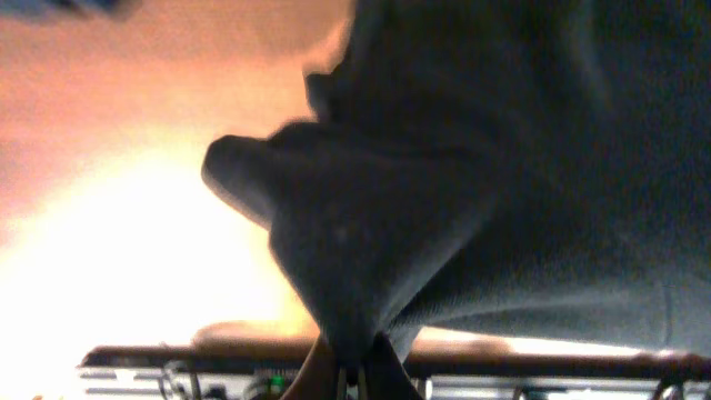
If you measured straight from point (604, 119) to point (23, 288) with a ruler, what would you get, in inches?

Approximately 19.5 in.

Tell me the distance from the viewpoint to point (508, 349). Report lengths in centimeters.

About 34.5 cm from the camera.

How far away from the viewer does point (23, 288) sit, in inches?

Somewhere near 13.4 in.

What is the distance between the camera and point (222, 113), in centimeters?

Roughly 27.3 cm from the viewpoint.

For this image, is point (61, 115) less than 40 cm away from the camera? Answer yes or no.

Yes

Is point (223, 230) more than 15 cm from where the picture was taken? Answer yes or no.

Yes

